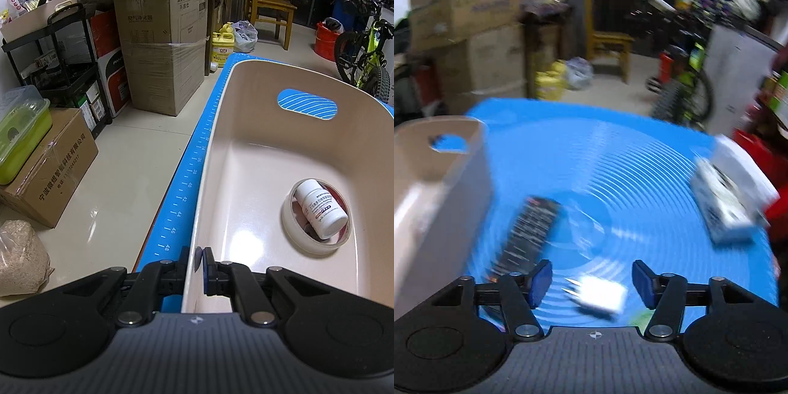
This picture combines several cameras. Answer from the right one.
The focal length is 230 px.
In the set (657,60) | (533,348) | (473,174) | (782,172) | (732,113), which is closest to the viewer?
(533,348)

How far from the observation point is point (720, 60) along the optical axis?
3.769 feet

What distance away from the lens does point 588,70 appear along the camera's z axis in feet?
5.24

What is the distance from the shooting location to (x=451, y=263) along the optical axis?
0.21 metres

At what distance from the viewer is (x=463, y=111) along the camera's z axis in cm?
90.7

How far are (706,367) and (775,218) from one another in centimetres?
88.9

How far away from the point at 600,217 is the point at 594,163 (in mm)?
115

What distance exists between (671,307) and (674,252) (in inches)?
9.32

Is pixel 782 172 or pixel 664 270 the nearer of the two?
pixel 664 270

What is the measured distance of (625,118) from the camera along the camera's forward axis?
504 millimetres

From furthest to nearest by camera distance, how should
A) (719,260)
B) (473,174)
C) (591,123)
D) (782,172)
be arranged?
1. (782,172)
2. (591,123)
3. (719,260)
4. (473,174)

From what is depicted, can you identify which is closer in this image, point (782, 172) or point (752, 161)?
point (752, 161)

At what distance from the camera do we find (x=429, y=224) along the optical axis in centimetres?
16.7

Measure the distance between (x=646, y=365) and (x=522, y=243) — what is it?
241 mm

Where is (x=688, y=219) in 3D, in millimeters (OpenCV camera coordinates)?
(150, 32, 326)

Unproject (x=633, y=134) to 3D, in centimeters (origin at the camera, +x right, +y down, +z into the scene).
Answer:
(9.0, -13.3, 46.3)

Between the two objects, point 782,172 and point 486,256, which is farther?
point 782,172

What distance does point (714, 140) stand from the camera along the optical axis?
0.49m

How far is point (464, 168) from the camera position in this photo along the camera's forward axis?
21.9 cm

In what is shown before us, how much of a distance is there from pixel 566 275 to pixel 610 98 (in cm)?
159.2

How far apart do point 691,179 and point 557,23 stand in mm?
1597

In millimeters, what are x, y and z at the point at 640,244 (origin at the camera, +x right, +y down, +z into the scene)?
(66, 63, 292)

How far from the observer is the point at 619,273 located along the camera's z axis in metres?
0.26
